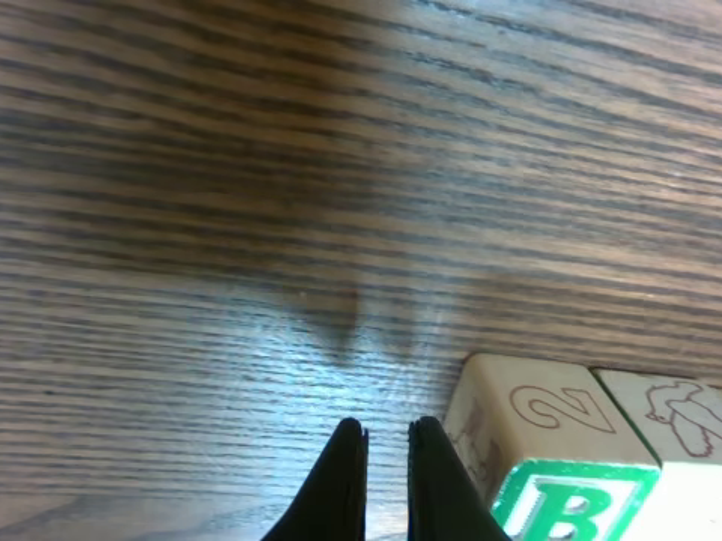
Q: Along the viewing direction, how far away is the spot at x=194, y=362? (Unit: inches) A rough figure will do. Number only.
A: 4
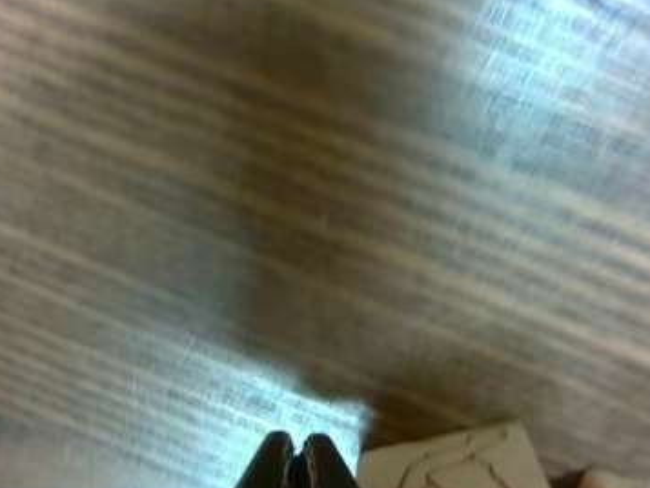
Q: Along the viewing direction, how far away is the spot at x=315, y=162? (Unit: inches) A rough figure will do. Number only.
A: 4
